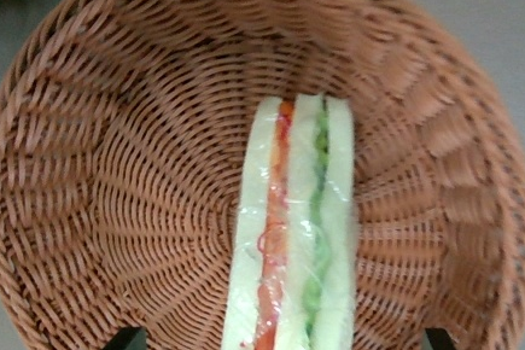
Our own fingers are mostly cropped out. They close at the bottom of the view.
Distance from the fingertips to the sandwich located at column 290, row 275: 35mm.
